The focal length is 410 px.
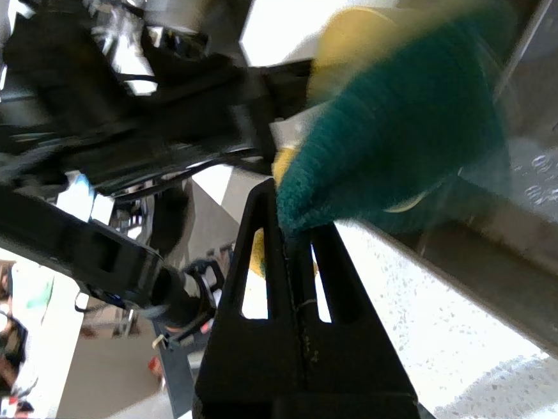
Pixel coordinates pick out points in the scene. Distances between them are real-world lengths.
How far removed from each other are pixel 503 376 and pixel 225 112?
26.9cm

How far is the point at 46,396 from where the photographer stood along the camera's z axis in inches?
53.87

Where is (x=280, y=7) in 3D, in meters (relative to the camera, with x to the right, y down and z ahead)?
(0.001, -0.293, 0.600)

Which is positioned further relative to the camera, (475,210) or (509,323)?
(475,210)

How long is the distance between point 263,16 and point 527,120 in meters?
0.39

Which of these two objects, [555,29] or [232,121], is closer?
[232,121]

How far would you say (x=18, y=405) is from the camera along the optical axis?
1.38 metres

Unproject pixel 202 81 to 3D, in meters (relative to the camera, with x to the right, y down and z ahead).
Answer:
(-0.048, -0.079, 0.251)

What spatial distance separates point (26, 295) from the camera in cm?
147.5

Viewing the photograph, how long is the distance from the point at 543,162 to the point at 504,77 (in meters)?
0.12

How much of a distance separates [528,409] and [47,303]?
1.57 meters

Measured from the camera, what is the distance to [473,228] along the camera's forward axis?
53.6 cm

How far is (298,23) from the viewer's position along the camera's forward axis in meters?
0.56

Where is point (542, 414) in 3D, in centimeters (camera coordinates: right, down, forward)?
(17.5, 13.7, 28.4)

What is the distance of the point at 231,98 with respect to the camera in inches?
9.99

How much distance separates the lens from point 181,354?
62.1 cm

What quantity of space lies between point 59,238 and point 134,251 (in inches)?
3.76

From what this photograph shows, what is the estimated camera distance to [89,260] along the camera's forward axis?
0.47 metres

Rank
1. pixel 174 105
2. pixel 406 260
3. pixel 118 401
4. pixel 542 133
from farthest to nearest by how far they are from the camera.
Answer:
pixel 118 401 > pixel 542 133 > pixel 406 260 > pixel 174 105

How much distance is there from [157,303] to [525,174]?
0.49 m

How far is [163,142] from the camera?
26.1 centimetres

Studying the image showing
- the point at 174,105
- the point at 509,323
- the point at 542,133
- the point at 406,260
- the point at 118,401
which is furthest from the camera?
the point at 118,401

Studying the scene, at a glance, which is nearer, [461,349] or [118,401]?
[461,349]
